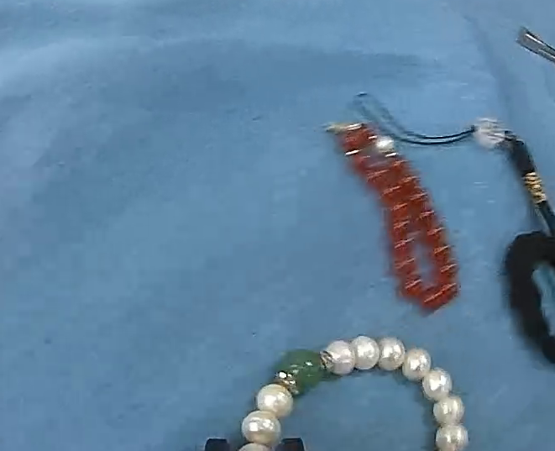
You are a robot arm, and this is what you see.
From where the camera sits, does the surface at [456, 249] lie nearer than the surface at [17, 157]? Answer yes or no.
Answer:
No.
From the camera, how far is the surface at [363, 306] in centimetres? Roughly is fine. Number only.
Answer:
16
Camera-wise, the surface at [164, 268] or the surface at [200, 157], which is closer?
Answer:
surface at [164, 268]
Depth reading at the surface at [138, 45] in centimetres? Roughly is fine. Number only.
Answer:
19
